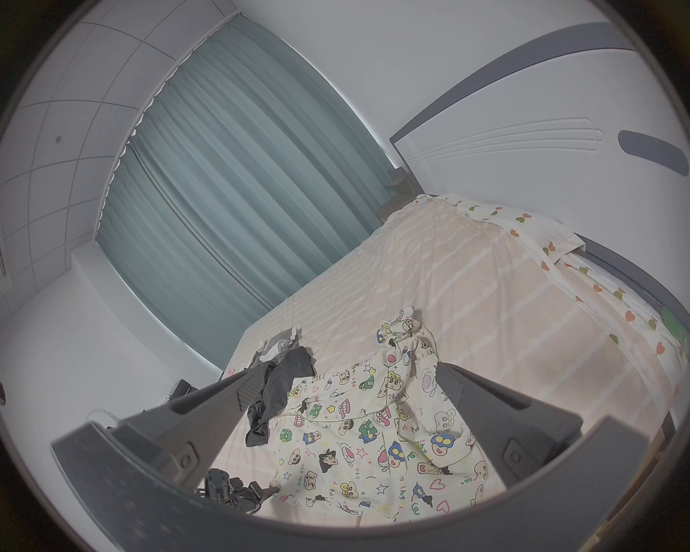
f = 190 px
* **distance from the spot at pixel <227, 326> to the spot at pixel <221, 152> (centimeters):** 185
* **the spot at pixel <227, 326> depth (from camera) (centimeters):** 197
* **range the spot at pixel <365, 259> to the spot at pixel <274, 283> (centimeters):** 108
